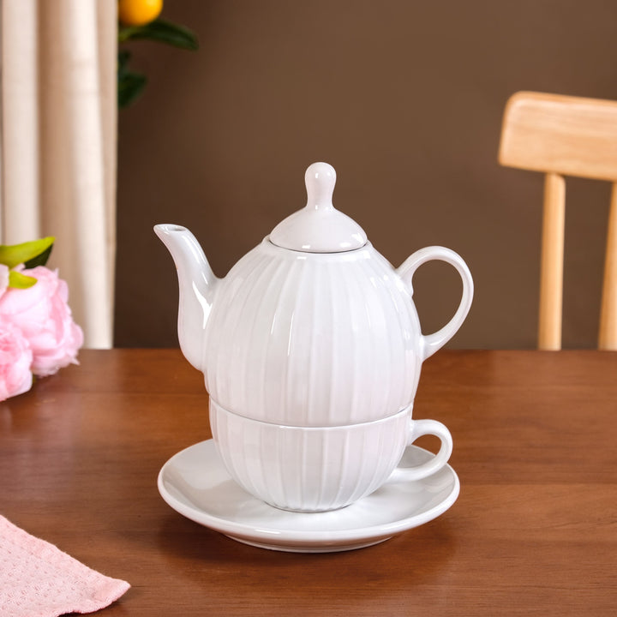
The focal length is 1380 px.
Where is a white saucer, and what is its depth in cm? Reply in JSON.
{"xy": [300, 530], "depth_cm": 66.2}
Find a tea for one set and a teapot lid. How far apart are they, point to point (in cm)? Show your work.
Tea for one set: at (308, 386), depth: about 64.2 cm
Teapot lid: at (319, 219), depth: about 67.0 cm
Gap across the image: about 7.9 cm
Depth gap = 67.0 - 64.2 = 2.8 cm
Distance = sqrt(gap across the image^2 + depth gap^2) = sqrt(7.9^2 + 2.8^2) = 8.4 cm
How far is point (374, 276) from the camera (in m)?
0.664
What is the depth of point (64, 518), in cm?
69.4
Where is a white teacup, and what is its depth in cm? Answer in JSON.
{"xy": [321, 457], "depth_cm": 65.6}
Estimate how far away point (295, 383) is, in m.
0.641
